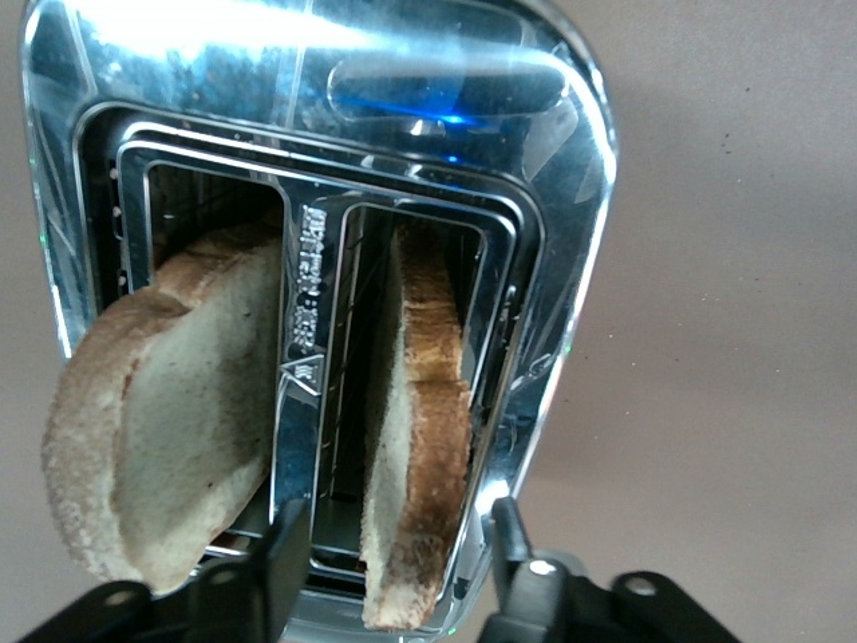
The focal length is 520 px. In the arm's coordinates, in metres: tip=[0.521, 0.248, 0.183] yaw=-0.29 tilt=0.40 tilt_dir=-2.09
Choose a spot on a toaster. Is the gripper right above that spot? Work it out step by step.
Toaster: at (185, 117)
Where the gripper would land: (400, 523)
Offset right in the picture ≈ -0.046 m
Offset up in the picture ≈ 0.120 m
Picture right, in the arm's axes = (cos(yaw), sin(yaw)) = (cos(-0.29), sin(-0.29)) = (0.958, -0.286)
Picture up, in the arm's axes = (-sin(yaw), cos(yaw)) = (0.286, 0.958)
Move = offset right × picture right + offset up × picture up = -0.046 × (0.958, -0.286) + 0.120 × (0.286, 0.958) = (-0.010, 0.128) m
Target = tip + move = (0.521, 0.248) + (-0.010, 0.128) = (0.511, 0.376) m
Distance to move = √((-0.010)² + 0.128²) = 0.128 m
Lined up (within 0.02 m)? 0.128 ≥ 0.02, so no
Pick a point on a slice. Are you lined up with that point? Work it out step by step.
Slice: at (156, 449)
Where the gripper would land: (400, 523)
Offset right in the picture ≈ -0.060 m
Offset up in the picture ≈ 0.041 m
Picture right, in the arm's axes = (cos(yaw), sin(yaw)) = (cos(-0.29), sin(-0.29)) = (0.958, -0.286)
Picture up, in the arm's axes = (-sin(yaw), cos(yaw)) = (0.286, 0.958)
Move = offset right × picture right + offset up × picture up = -0.060 × (0.958, -0.286) + 0.041 × (0.286, 0.958) = (-0.046, 0.056) m
Target = tip + move = (0.521, 0.248) + (-0.046, 0.056) = (0.475, 0.304) m
Distance to move = √((-0.046)² + 0.056²) = 0.072 m
Lined up (within 0.02 m)? 0.072 ≥ 0.02, so no
